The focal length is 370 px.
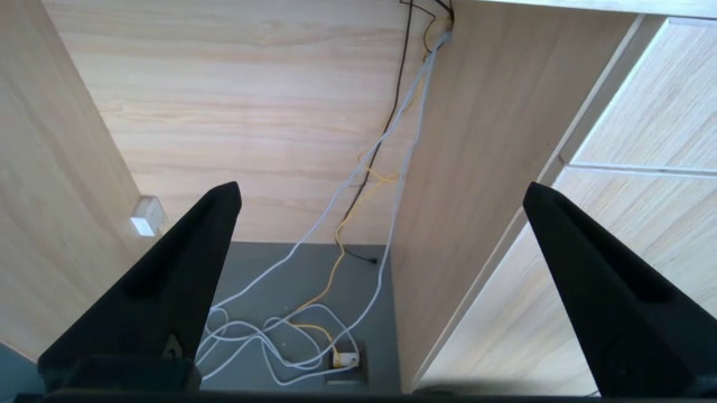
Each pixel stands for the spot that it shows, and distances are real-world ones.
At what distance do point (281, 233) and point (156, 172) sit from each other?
1.248 feet

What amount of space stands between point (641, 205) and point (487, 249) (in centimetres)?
17.6

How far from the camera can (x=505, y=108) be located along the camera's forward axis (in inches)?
18.13

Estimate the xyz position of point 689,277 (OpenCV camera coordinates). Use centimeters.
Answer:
(38.9, 7.4, 45.9)

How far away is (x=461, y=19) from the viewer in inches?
25.04

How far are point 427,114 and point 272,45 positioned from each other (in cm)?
34.2

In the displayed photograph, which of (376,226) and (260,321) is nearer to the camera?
(260,321)

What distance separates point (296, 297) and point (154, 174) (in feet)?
1.646

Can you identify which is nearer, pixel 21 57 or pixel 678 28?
pixel 678 28

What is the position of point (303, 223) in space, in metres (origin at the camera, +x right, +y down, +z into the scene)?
(-0.166, 0.031, 1.139)

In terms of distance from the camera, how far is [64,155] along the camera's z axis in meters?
0.759

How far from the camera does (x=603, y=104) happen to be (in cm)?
29.2

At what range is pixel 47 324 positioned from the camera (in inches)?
29.68

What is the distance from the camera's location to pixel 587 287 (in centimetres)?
9.8

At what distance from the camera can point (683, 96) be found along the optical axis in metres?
0.273

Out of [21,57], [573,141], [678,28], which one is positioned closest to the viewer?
[678,28]

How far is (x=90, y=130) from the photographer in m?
0.830

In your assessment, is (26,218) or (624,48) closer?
(624,48)

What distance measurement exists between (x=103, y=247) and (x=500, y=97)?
89.9cm

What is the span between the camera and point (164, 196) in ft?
3.474

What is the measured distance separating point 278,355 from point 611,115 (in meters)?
0.930

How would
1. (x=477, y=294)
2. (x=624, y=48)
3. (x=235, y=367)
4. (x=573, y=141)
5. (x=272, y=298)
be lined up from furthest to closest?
1. (x=272, y=298)
2. (x=235, y=367)
3. (x=477, y=294)
4. (x=573, y=141)
5. (x=624, y=48)

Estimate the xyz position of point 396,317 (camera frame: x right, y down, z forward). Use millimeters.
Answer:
(103, 289, 1067)
